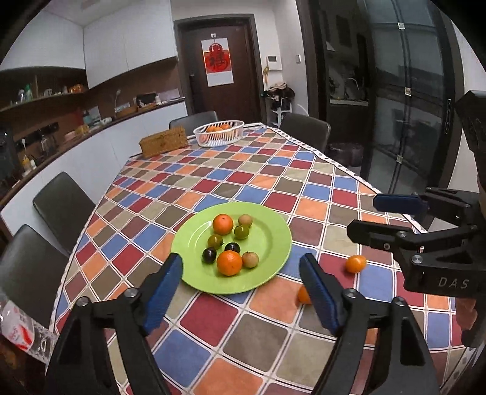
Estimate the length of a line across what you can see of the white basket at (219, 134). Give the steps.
Physical size ≈ 23.4 cm
Opposite edges: (195, 139), (243, 128)
Size in pixels = sqrt((243 - 195)^2 + (139 - 128)^2) = 49 px
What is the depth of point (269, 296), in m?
0.25
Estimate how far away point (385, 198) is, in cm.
13.9
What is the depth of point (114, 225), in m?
0.44
